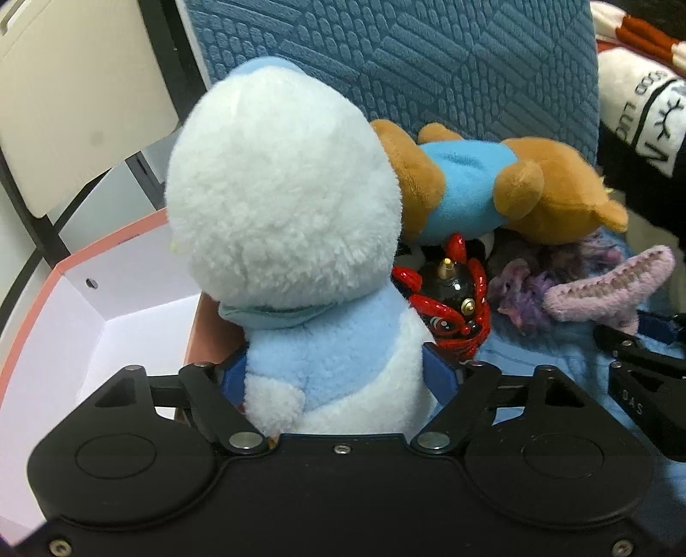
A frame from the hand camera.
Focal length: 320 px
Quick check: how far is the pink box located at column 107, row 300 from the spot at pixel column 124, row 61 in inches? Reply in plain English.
~12.1 inches

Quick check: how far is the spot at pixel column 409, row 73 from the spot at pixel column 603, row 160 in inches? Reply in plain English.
~9.7 inches

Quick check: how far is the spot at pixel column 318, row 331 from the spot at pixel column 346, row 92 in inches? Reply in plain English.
~7.6 inches

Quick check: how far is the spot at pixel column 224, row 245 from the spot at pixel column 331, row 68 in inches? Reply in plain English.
~7.3 inches

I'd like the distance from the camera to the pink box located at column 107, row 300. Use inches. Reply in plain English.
Somewhere near 14.0 inches.

